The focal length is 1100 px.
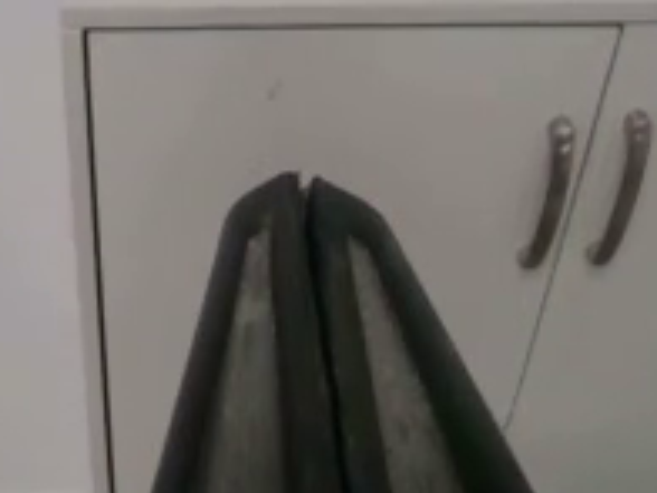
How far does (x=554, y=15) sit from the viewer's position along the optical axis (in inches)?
20.74

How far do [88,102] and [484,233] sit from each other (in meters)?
0.227

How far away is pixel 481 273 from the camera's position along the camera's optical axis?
623 millimetres

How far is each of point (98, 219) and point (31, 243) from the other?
1.316ft

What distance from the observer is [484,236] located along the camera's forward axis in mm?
606

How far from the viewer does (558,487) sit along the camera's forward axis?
2.513 ft

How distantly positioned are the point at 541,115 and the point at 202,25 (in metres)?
0.179

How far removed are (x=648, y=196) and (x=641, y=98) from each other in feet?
0.214

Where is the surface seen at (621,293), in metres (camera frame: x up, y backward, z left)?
(-0.028, -0.654, -0.166)

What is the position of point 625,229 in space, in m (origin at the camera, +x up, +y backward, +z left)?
(0.008, -0.608, -0.156)

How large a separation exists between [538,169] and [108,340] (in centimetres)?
24.4

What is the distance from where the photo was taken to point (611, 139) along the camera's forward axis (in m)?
0.580

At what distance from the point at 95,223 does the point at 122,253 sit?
0.025 m

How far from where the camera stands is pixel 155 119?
0.515m

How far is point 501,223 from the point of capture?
0.603 m

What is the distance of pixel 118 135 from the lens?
51.6cm

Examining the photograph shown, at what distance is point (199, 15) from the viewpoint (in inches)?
19.21

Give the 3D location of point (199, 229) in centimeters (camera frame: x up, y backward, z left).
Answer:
(0.8, -55.9, 6.8)
